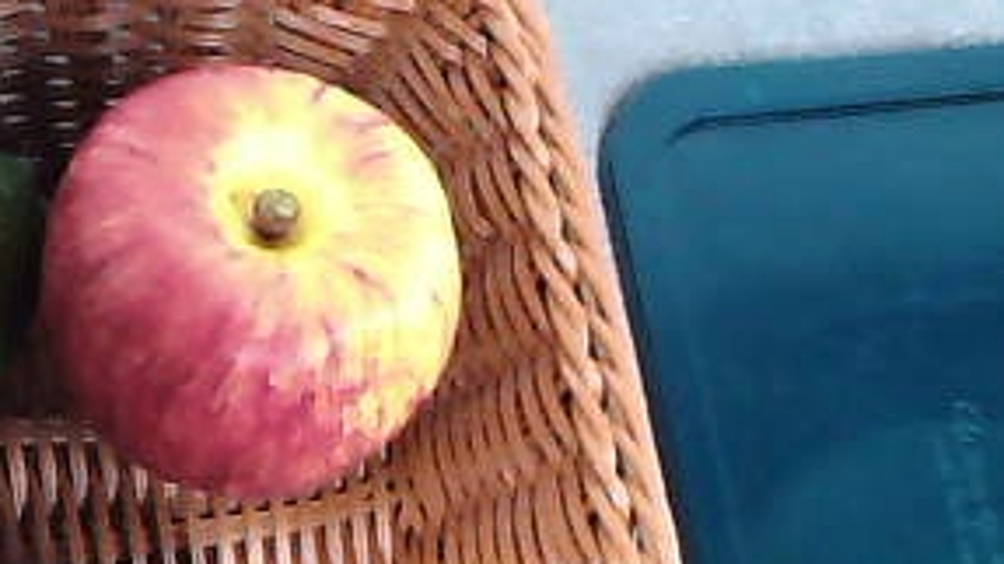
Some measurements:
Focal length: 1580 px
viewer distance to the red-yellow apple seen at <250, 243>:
25 cm.
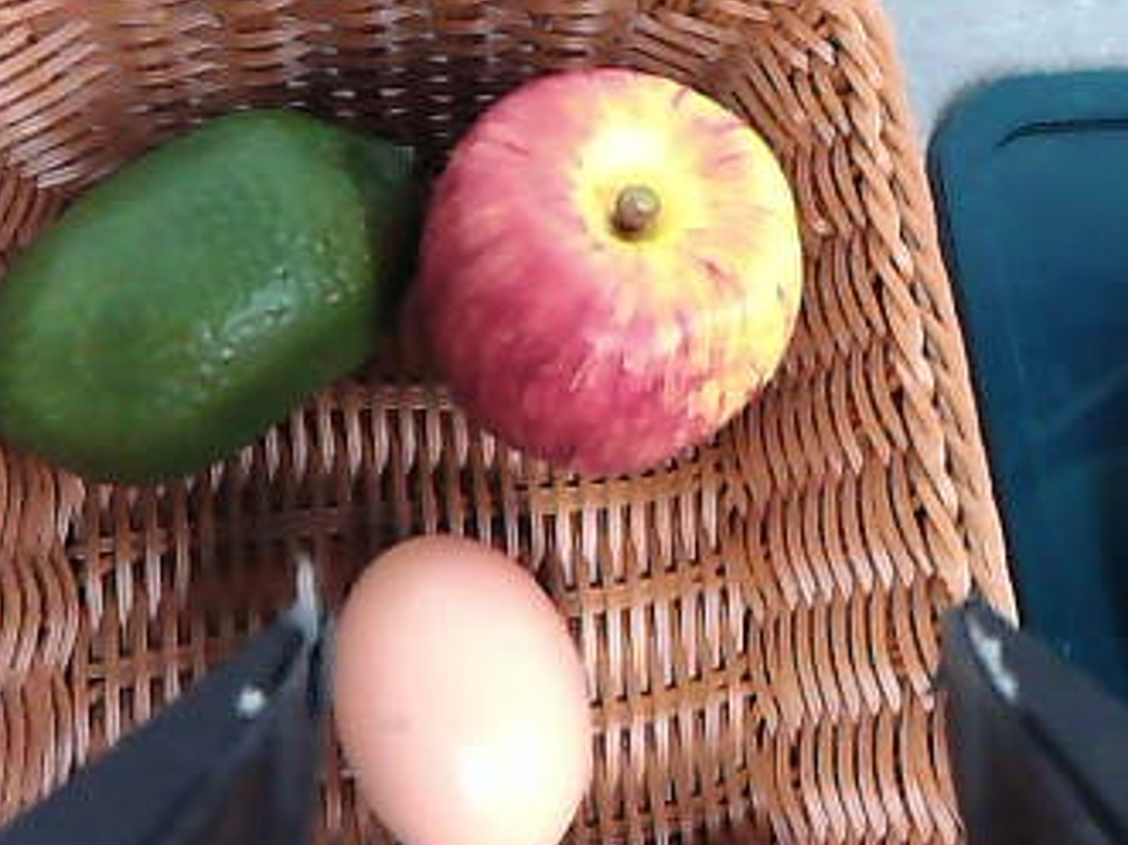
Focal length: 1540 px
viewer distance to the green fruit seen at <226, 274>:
26 cm.
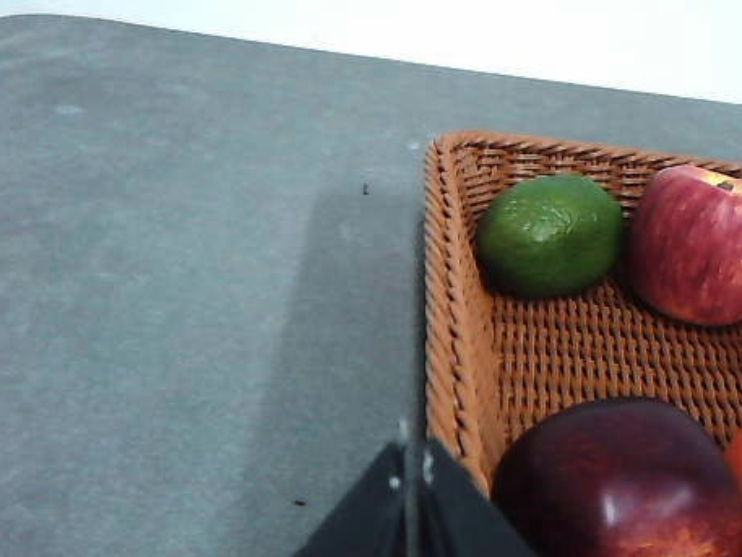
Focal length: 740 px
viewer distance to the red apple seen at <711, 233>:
32 cm.
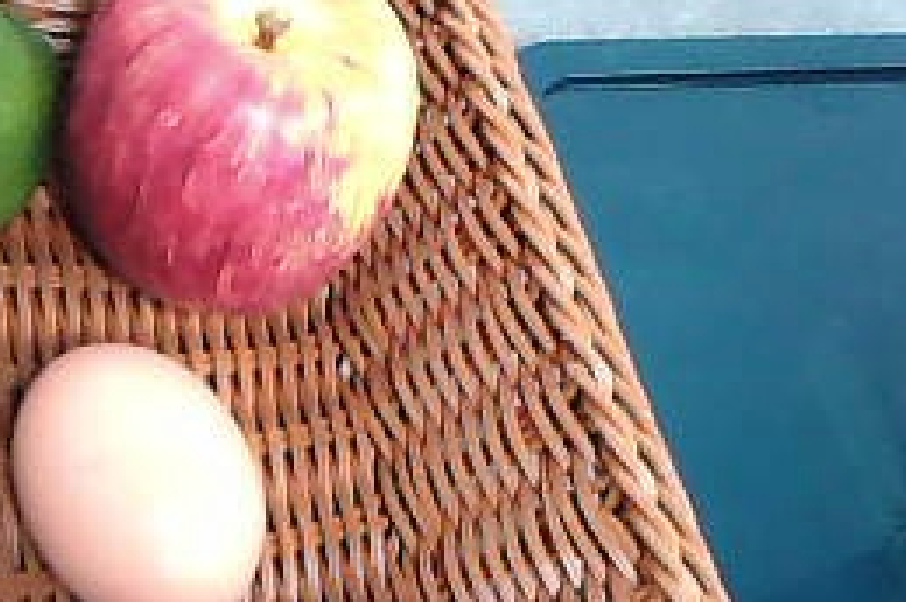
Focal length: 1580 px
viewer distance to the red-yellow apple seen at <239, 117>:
30 cm.
